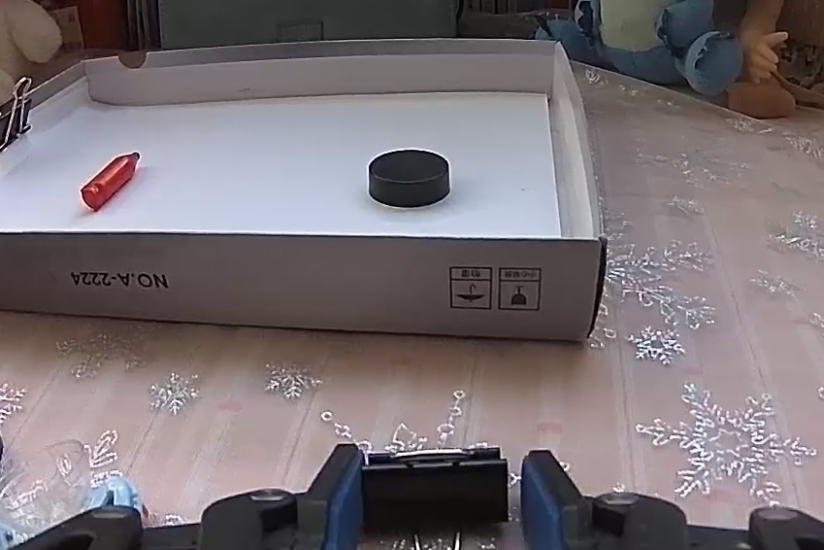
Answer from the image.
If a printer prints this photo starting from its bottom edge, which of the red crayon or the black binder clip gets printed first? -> the black binder clip
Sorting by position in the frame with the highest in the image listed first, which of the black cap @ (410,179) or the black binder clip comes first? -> the black cap
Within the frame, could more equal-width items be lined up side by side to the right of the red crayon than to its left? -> yes
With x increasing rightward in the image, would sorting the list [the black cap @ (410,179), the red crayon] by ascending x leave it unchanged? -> no
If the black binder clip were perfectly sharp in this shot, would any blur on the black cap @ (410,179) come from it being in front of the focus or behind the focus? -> behind the focus
